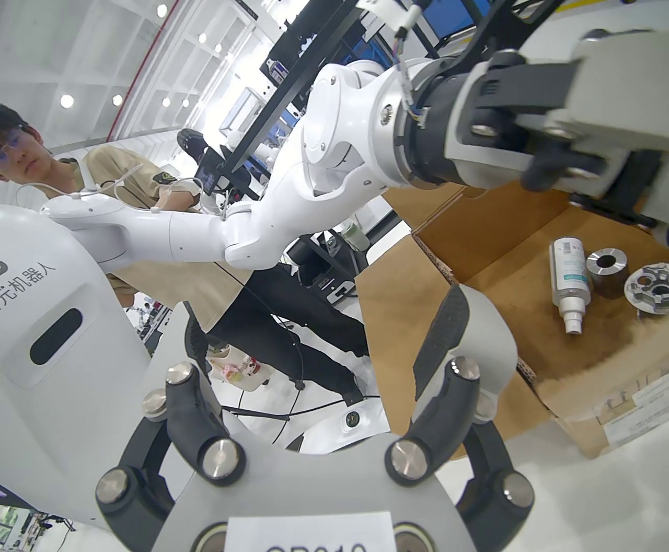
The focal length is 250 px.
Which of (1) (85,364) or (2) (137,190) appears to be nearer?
(1) (85,364)

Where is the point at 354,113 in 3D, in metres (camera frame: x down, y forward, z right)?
(-0.108, 0.168, 0.015)

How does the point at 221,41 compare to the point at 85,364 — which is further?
the point at 221,41

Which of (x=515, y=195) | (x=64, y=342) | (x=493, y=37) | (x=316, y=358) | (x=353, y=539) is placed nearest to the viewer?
(x=353, y=539)

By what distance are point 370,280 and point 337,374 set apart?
2.893ft

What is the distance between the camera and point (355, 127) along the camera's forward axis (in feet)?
0.558

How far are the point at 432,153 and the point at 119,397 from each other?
0.423 meters

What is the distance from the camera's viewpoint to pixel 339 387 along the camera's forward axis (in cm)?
116.7

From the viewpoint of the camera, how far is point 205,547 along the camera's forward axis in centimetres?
4.4

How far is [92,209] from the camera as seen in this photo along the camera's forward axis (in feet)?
1.166

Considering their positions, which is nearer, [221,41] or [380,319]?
[380,319]

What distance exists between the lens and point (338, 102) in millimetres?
176

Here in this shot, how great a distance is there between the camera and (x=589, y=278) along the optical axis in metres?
0.313

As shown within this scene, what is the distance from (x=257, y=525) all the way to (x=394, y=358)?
0.819 ft

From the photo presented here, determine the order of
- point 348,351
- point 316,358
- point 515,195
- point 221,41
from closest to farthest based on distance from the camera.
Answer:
1. point 515,195
2. point 316,358
3. point 348,351
4. point 221,41

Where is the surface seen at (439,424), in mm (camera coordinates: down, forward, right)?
(38, 63, 27)

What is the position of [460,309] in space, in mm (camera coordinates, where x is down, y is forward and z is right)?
(13, 87, 44)

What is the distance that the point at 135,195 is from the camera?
81.4cm

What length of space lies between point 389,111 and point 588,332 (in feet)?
1.144

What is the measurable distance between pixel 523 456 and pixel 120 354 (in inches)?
19.79

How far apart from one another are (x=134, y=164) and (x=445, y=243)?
1.016 metres

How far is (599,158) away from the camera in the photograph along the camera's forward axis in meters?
0.060

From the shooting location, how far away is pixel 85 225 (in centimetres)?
35.5
